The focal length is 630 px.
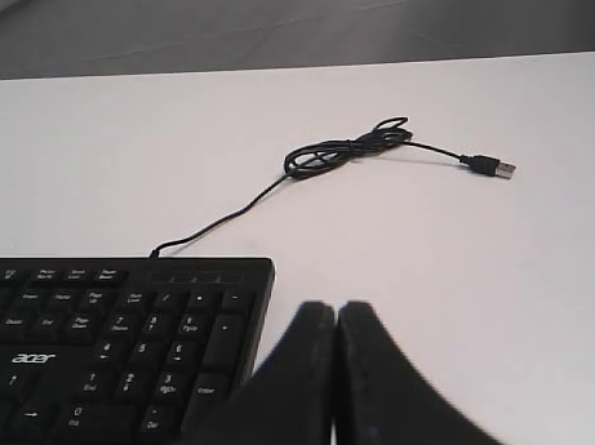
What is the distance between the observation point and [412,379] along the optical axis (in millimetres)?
87

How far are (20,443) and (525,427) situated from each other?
234 mm

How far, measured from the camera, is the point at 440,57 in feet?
3.745

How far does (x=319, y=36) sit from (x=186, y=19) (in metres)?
0.240

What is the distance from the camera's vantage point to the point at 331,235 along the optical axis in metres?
0.436

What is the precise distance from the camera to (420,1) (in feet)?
3.571

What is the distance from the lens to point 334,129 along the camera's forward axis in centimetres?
55.7

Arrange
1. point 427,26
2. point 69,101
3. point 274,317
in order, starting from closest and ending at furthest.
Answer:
point 274,317, point 69,101, point 427,26

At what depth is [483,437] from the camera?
0.233 ft

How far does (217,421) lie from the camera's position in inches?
2.98

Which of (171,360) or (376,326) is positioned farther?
(171,360)

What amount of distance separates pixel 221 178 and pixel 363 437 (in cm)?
44.8

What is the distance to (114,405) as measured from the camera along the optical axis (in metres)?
0.310

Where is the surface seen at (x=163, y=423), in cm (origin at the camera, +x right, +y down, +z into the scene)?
(-6.1, 9.2, 29.9)

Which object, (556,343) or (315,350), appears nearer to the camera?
(315,350)

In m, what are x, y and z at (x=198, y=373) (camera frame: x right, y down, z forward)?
(-0.049, 0.074, 0.319)

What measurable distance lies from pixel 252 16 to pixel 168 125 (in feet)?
1.983

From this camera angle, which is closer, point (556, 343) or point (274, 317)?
point (556, 343)

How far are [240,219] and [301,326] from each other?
0.361 metres

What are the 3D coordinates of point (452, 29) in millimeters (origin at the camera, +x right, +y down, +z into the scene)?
(274, -343, 1109)

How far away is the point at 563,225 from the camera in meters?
0.415

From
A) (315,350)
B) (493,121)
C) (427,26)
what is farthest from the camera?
(427,26)

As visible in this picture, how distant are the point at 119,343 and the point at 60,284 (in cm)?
6.8
